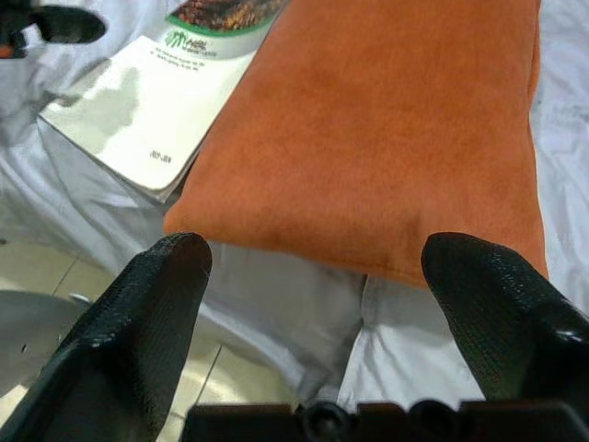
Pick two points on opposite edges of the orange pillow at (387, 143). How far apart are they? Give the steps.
True size ≈ 20.0 cm
Edge pixels: (203, 143), (532, 143)
Size in the image = 532 - 203 = 329 px
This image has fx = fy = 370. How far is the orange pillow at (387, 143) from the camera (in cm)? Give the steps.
Distance = focal length · true size / size in the image = 370 · 20.0 / 329 = 22.5 cm
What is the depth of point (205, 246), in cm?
10.5
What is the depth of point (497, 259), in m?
0.076
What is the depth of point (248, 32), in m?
0.378
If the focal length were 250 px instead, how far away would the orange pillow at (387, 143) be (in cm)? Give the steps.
Distance = focal length · true size / size in the image = 250 · 20.0 / 329 = 15.2 cm
